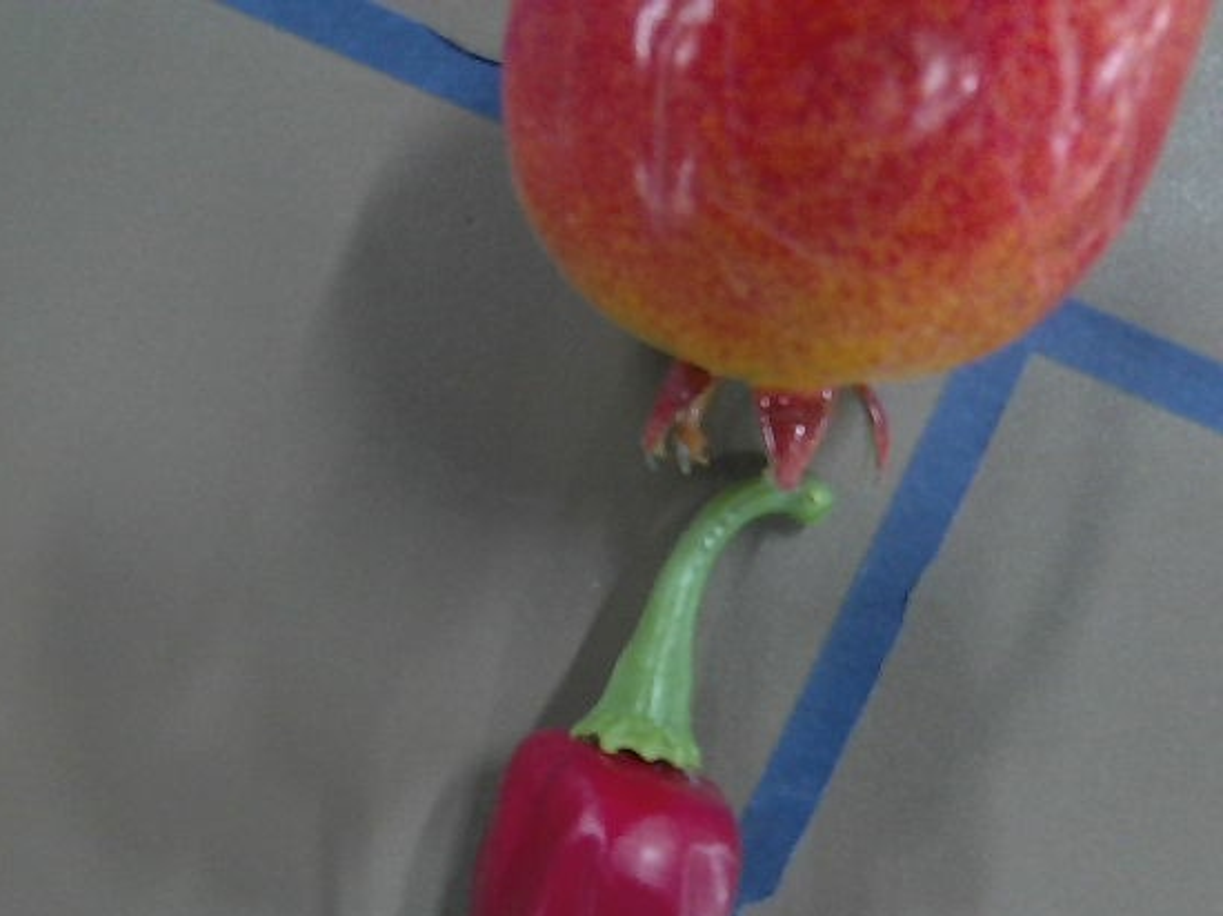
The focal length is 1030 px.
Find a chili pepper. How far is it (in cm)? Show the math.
Pixel: (608, 865)
Edge pixels: (519, 747), (722, 796)
Apparent span = √((722 − 519)² + (796 − 747)²) = 209 px
Actual span ≈ 2.8 cm
Depth = focal length × actual span ÷ apparent span = 1030 × 2.8 ÷ 209 = 13.8 cm
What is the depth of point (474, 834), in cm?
16.7
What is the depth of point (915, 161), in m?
0.097
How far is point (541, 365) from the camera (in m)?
0.166
